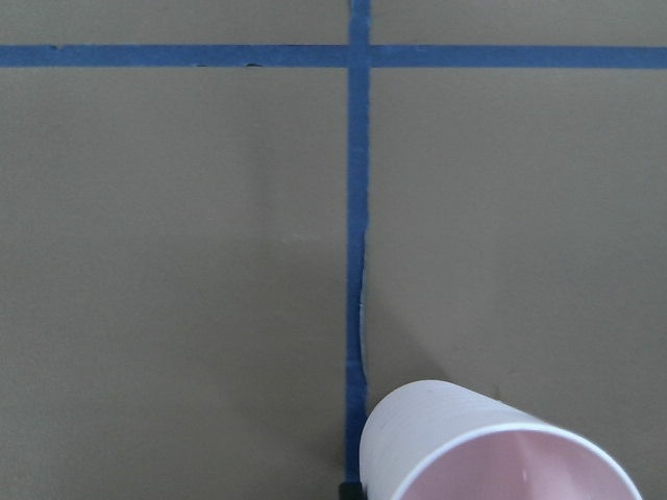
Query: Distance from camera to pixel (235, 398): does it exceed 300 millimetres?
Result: Nope.
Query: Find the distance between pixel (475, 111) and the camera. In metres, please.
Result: Approx. 0.216 metres.
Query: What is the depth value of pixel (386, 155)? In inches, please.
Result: Approx. 8.5 inches.
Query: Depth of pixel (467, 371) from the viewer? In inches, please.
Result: Approx. 8.5 inches.
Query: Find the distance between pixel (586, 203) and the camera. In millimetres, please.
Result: Approx. 216 millimetres.
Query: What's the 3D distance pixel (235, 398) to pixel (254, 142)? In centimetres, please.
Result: Approx. 11.4 centimetres.
